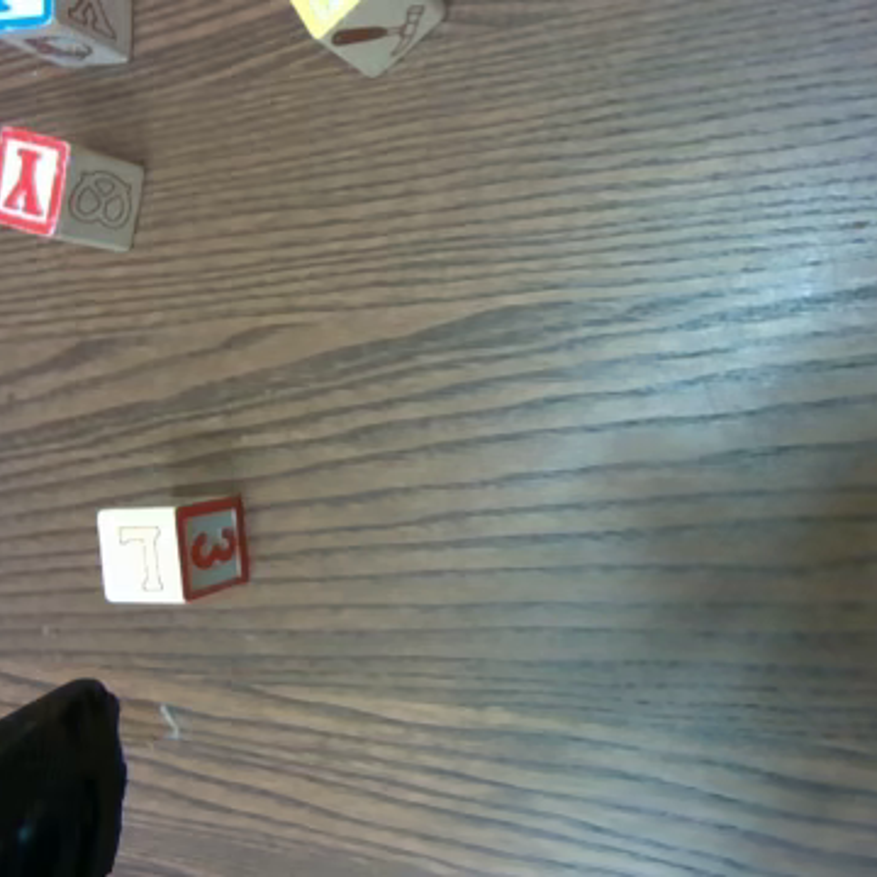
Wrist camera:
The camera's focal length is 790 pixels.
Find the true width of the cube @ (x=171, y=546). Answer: 1 inch
